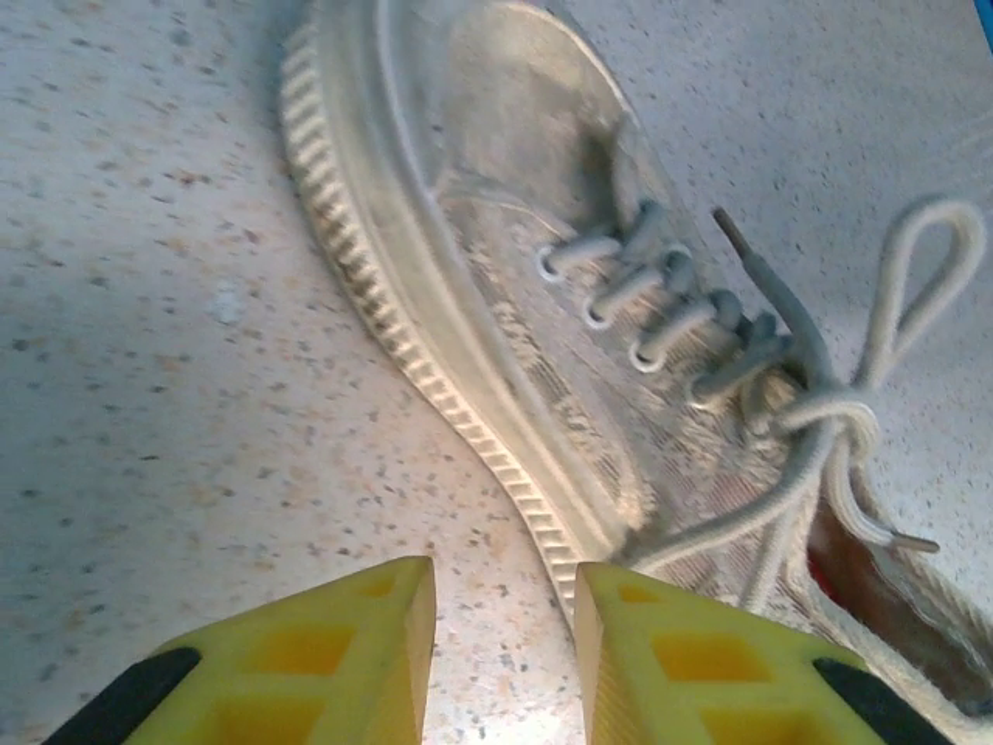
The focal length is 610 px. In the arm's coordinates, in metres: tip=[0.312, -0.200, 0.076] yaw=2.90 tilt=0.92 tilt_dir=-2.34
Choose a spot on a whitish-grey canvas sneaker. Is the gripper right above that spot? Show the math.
Whitish-grey canvas sneaker: at (508, 236)
Spot straight below the gripper: (357, 576)
Error right in the picture: about 0.011 m
Error up in the picture: about 0.072 m
Picture right, in the arm's axes = (cos(yaw), sin(yaw)) = (cos(2.90), sin(2.90)) = (-0.971, 0.239)
Picture up, in the arm's axes = (-sin(yaw), cos(yaw)) = (-0.239, -0.971)
Move = error right * picture right + error up * picture up = 0.011 * (-0.971, 0.239) + 0.072 * (-0.239, -0.971) = (-0.028, -0.067) m
Target = tip + move = (0.312, -0.200) + (-0.028, -0.067) = (0.284, -0.267) m
Length of the move = sqrt((-0.028)^2 + (-0.067)^2) = 0.073 m
Lined up (within 0.02 m)? 0.073 >= 0.02, so no
